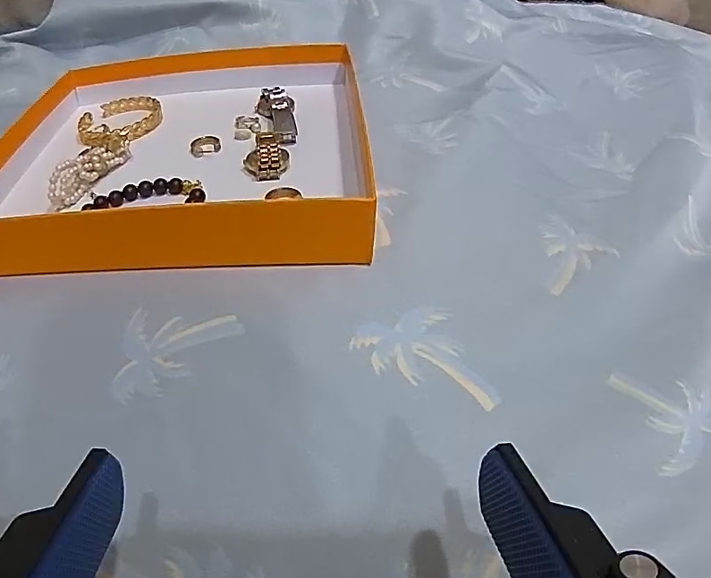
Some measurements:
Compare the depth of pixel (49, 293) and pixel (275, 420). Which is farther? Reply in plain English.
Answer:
Pixel (49, 293) is the farther one.
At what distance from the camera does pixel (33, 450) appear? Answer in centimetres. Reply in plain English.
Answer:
I'd say 15.2cm.
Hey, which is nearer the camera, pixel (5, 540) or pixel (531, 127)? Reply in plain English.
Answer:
Pixel (5, 540) sits closer.
